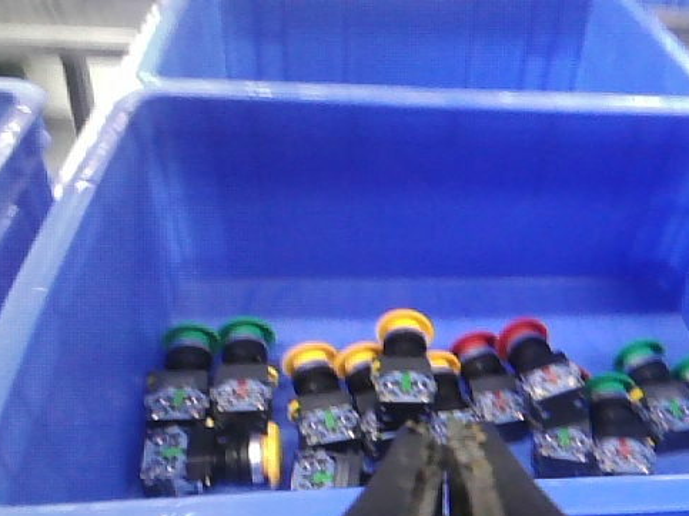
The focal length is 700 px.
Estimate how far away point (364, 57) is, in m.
0.754
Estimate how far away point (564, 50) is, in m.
0.766
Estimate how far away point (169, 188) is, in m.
0.484
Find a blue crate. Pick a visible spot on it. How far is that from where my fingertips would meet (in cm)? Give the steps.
Where the fingertips would meet: pixel (440, 512), depth ≈ 11.6 cm
Blue crate: pixel (605, 46), depth ≈ 72.0 cm
Forward = object depth − fingertip depth = 72.0 − 11.6 = 60.4 cm
Right of the fingertips ≈ 16.6 cm
Down from the fingertips ≈ -30.4 cm
Straight-line distance = √(forward² + right² + down²) = √(60.4² + 16.6² + (-30.4)²) = 69.6 cm
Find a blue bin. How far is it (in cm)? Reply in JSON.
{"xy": [19, 195], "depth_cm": 39.3}
